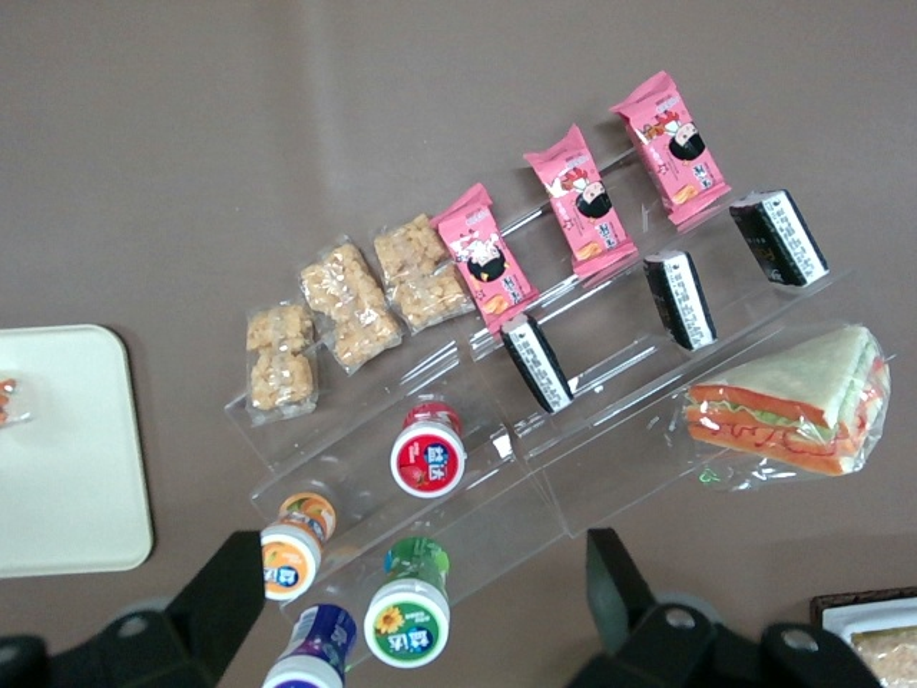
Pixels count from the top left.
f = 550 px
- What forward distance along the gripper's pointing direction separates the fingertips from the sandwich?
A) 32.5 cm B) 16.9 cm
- B
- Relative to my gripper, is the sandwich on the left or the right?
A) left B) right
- B
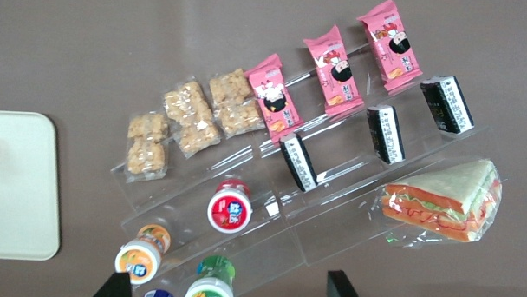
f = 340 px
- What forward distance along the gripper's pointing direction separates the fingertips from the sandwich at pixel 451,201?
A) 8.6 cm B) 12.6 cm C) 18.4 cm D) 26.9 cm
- C
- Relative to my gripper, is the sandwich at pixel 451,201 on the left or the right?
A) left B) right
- B
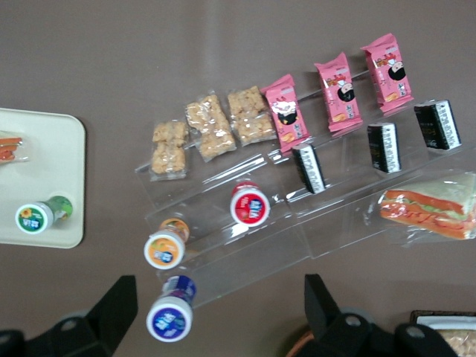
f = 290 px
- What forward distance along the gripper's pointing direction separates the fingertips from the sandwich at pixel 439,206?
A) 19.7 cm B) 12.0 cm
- A
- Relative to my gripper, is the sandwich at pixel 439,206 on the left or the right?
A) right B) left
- A
